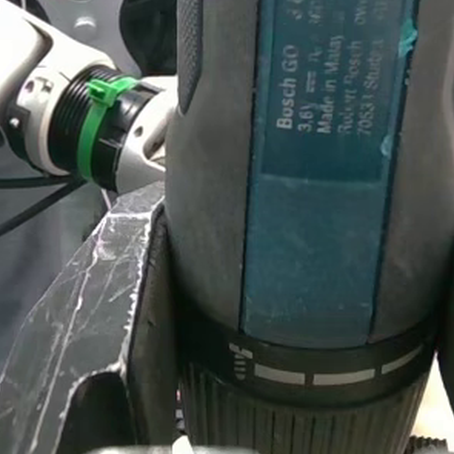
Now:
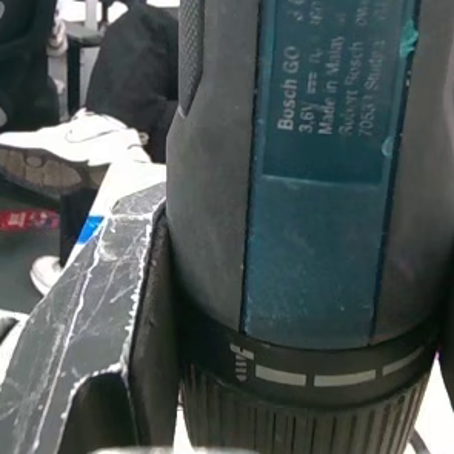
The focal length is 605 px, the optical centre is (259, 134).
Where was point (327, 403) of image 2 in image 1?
on the gripper
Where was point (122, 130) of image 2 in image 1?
hidden
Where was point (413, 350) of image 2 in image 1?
on the gripper
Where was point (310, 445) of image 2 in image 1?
on the gripper
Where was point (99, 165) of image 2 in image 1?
hidden
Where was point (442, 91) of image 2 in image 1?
on the gripper
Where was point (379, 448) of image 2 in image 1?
on the gripper
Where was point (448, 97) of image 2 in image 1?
on the gripper
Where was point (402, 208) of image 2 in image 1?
on the gripper
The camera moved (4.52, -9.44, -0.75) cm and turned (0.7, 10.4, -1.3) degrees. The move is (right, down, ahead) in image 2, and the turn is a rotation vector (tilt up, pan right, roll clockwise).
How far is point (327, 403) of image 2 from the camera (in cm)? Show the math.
Match in image 1: it moves with the camera, so can't triangulate
Depth ≈ 7.3 cm
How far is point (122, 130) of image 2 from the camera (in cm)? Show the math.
Match in image 1: hidden, so can't triangulate
Depth ≈ 111.8 cm
